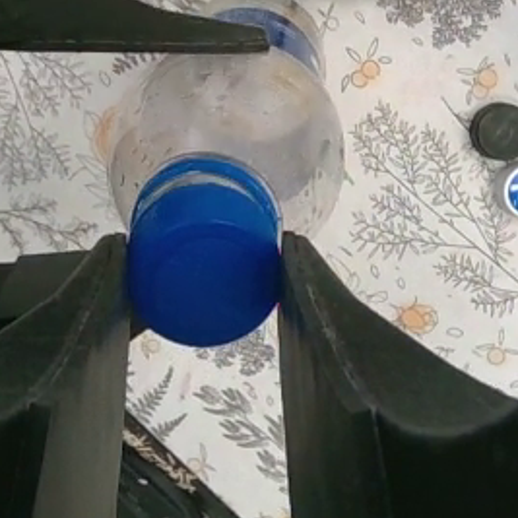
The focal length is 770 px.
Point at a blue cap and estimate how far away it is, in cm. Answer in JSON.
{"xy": [204, 229], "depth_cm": 13.7}
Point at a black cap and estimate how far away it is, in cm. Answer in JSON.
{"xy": [501, 129], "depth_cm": 39.1}
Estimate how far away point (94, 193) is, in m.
0.424
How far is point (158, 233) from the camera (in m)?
0.138
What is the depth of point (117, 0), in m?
0.164
